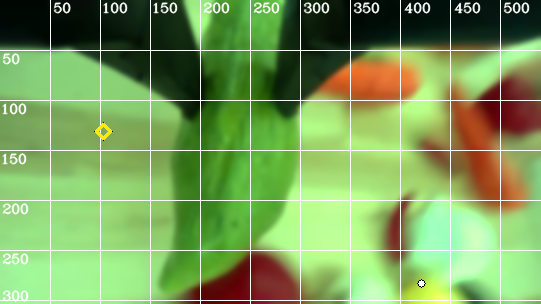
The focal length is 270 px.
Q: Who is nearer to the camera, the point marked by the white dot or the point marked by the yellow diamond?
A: The point marked by the yellow diamond.
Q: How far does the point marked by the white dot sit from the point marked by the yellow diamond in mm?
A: 250 mm.
